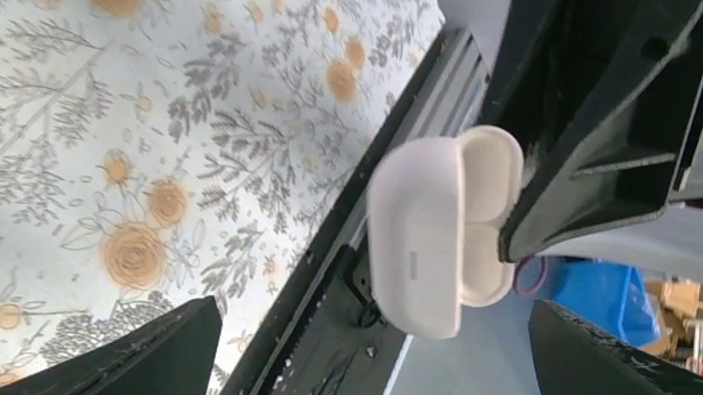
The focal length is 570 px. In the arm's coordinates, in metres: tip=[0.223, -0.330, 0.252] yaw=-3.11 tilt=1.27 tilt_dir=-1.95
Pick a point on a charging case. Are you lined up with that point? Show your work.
Charging case: pixel (445, 184)
Spot straight below the gripper: (4, 329)
Error right in the image ≈ 0.012 m
Error up in the image ≈ 0.035 m
Image right, in the arm's axes = (cos(yaw), sin(yaw)) = (cos(-3.11), sin(-3.11)) = (-1.000, -0.032)
Image up, in the arm's axes = (-sin(yaw), cos(yaw)) = (0.032, -1.000)
Move = error right × image right + error up × image up = 0.012 × (-1.000, -0.032) + 0.035 × (0.032, -1.000) = (-0.011, -0.035) m
Goal = tip + move = (0.223, -0.330) + (-0.011, -0.035) = (0.212, -0.365) m
Length of the move = √((-0.011)² + (-0.035)²) = 0.037 m
Lined up (within 0.02 m)? 0.037 ≥ 0.02, so no
